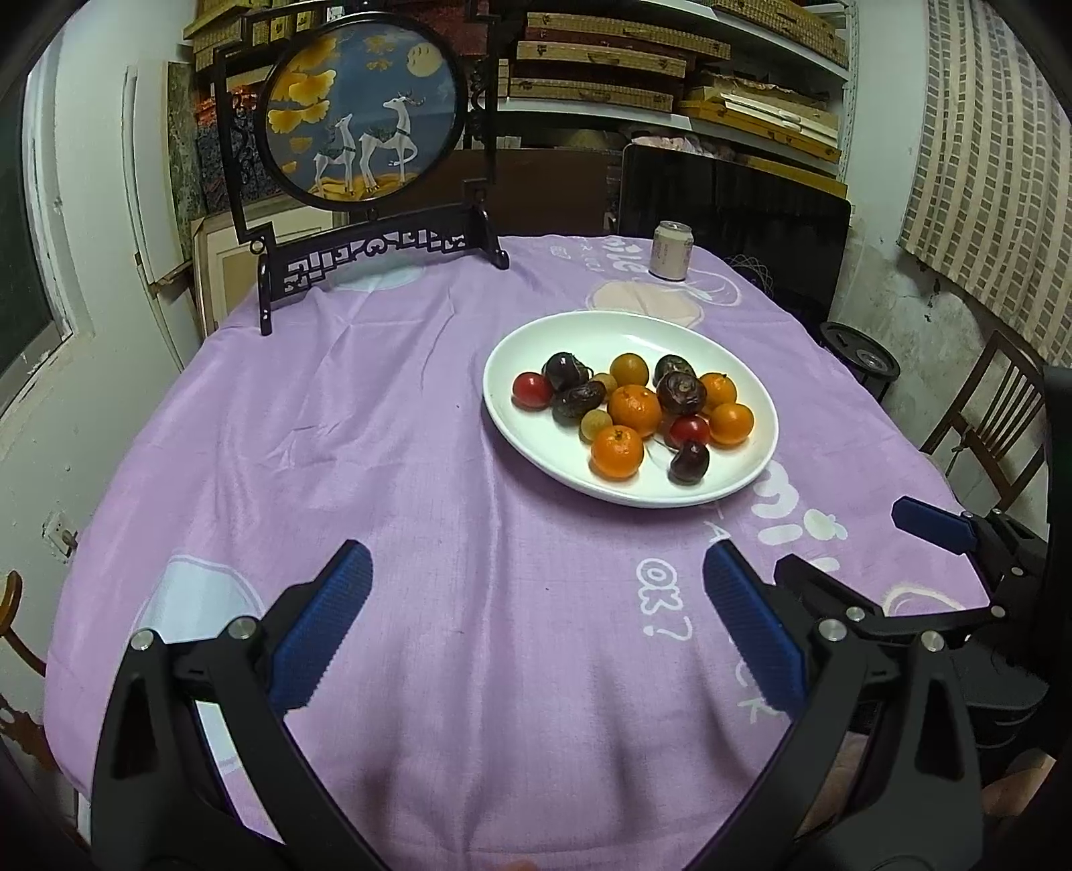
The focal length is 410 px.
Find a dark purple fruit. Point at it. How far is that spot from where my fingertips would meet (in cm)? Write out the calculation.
Where the fingertips would meet: pixel (535, 533), depth ≈ 13.1 cm
Dark purple fruit: pixel (690, 463), depth ≈ 28.1 cm
Forward = object depth − fingertip depth = 28.1 − 13.1 = 15.0 cm
Right of the fingertips ≈ 11.1 cm
Down from the fingertips ≈ -0.7 cm
Straight-line distance = √(forward² + right² + down²) = √(15.0² + 11.1² + (-0.7)²) = 18.7 cm
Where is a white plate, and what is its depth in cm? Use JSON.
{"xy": [597, 337], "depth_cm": 42.7}
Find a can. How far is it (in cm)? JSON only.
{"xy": [671, 246], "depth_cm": 57.8}
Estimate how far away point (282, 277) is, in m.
0.497
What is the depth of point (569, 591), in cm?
23.4
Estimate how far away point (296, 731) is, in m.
0.146
